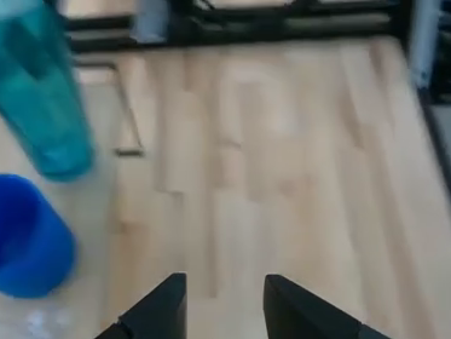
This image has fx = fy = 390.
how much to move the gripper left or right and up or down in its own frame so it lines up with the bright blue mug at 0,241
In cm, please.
Move 18.3cm left and 8.1cm down.
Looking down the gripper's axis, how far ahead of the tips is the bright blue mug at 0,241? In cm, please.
About 22.8cm.
